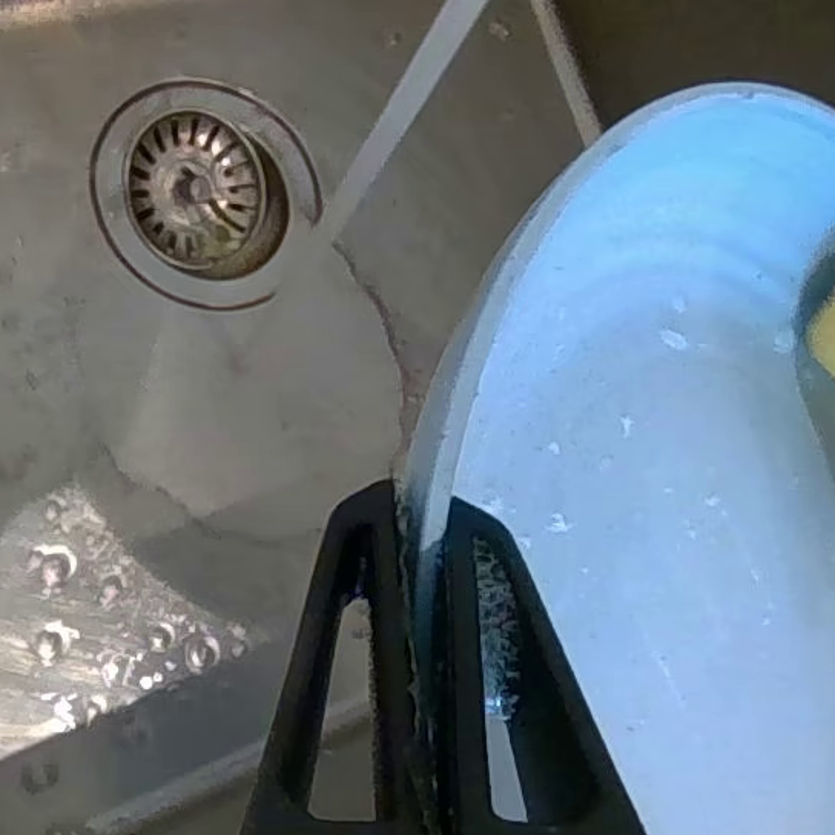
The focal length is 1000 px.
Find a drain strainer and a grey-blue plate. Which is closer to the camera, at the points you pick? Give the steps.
Drain strainer: at (201, 171), depth ≈ 49.0 cm
Grey-blue plate: at (821, 669), depth ≈ 20.4 cm
Compare the depths: 20.4 < 49.0
Closer to the camera: grey-blue plate
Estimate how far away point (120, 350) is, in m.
0.462
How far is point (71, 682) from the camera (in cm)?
43.2
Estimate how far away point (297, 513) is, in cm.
48.3
